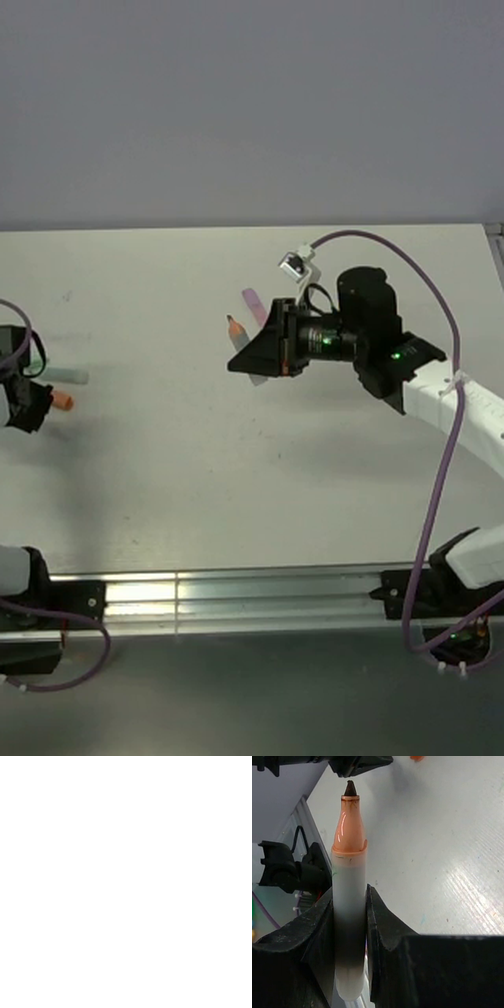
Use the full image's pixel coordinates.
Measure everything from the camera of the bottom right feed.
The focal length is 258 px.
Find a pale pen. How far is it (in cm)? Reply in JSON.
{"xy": [349, 876], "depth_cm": 10.5}
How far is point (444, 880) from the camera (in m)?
0.361
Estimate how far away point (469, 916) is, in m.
0.324
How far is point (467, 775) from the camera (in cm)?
36.8
